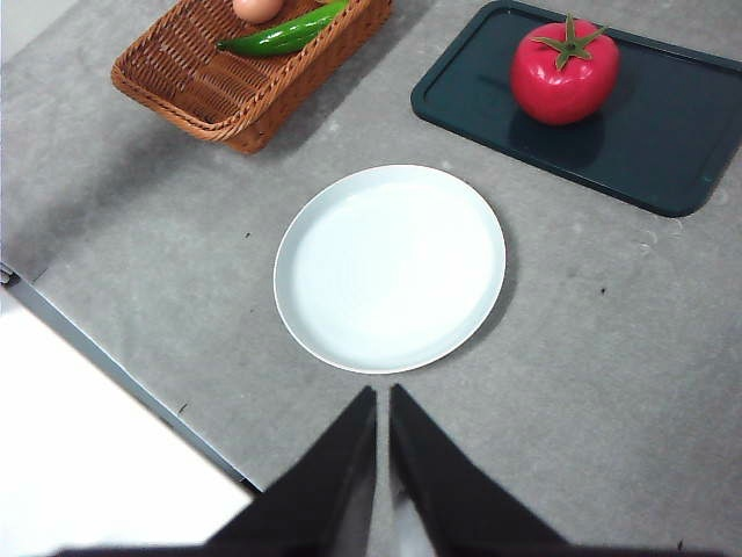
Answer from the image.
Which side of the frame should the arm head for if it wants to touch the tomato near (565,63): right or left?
right
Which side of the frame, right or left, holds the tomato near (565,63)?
right
